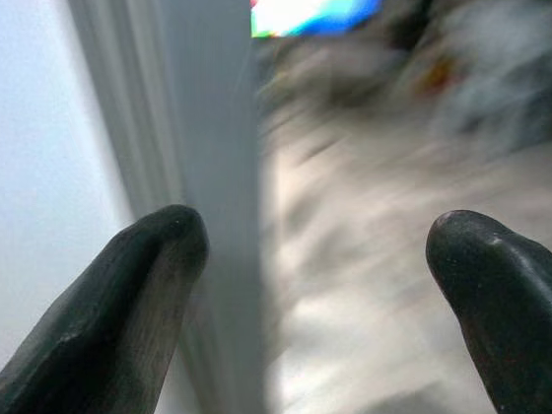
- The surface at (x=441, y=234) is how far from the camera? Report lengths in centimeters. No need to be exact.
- about 9 cm
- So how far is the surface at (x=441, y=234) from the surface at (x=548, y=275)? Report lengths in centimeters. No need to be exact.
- about 3 cm
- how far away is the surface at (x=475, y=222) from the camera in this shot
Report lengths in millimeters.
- about 84 mm
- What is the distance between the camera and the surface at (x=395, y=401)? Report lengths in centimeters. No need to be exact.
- about 88 cm
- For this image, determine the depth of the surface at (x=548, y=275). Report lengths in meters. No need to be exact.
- about 0.06 m
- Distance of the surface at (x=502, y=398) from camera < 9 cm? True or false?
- true
